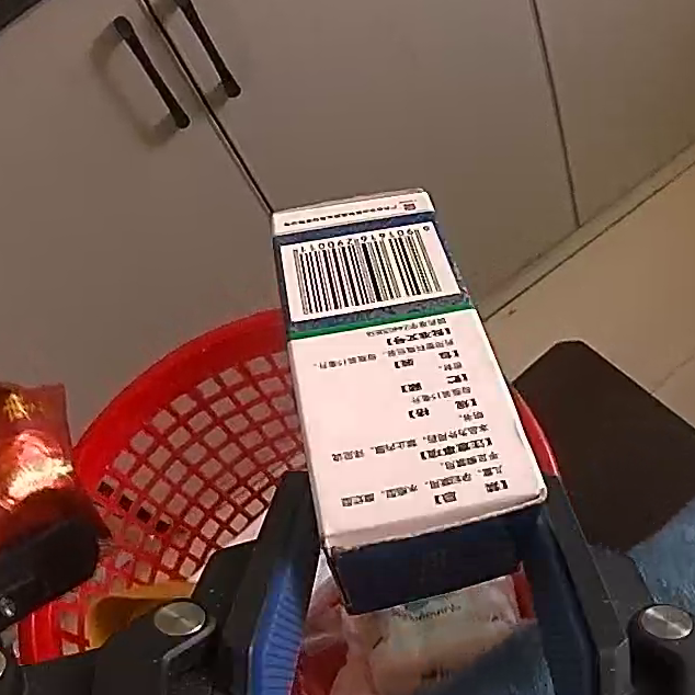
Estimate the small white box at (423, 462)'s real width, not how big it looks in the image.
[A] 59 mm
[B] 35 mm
[B] 35 mm
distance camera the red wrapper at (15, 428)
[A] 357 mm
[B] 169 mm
[B] 169 mm
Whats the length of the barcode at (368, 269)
30 mm.
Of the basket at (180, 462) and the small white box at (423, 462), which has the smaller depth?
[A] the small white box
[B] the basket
[A] the small white box
